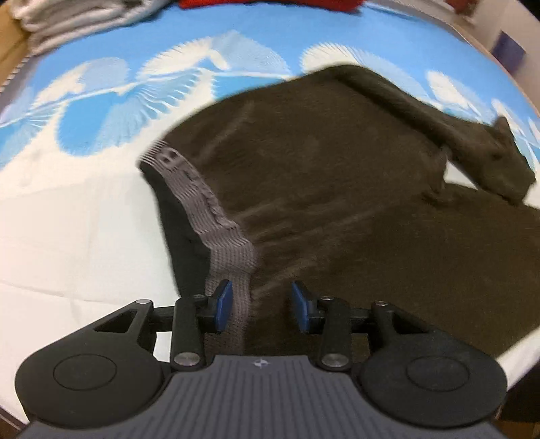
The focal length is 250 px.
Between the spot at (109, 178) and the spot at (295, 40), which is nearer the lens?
The spot at (109, 178).

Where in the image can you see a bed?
(68, 236)

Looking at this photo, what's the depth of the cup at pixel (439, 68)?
The camera can't see the cup from here.

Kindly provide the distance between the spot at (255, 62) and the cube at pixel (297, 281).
I can't spot any cube.

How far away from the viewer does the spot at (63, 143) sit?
0.310 m.

